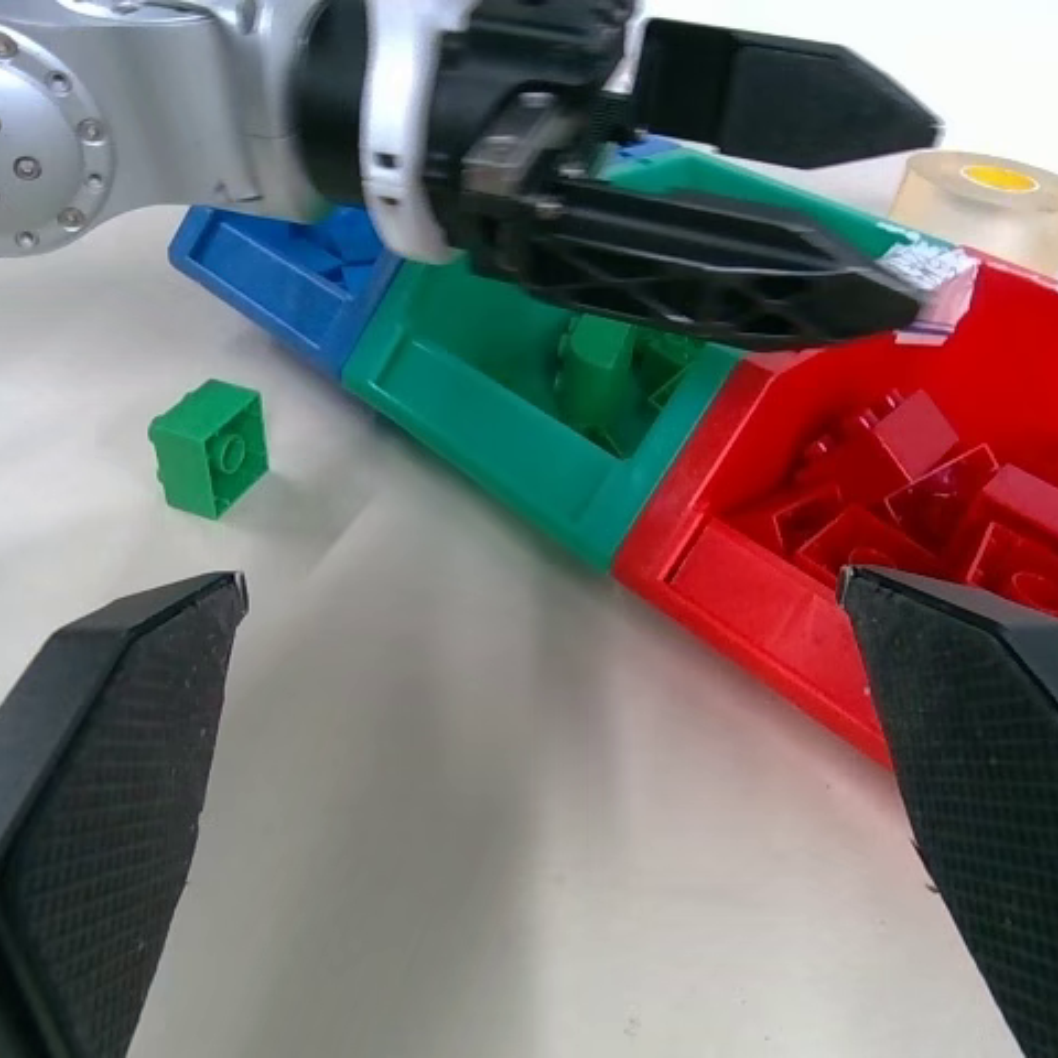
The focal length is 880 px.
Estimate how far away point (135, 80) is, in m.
0.183
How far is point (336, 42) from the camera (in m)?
0.185
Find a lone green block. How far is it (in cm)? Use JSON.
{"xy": [206, 448], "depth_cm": 25.9}
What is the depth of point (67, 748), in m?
0.063
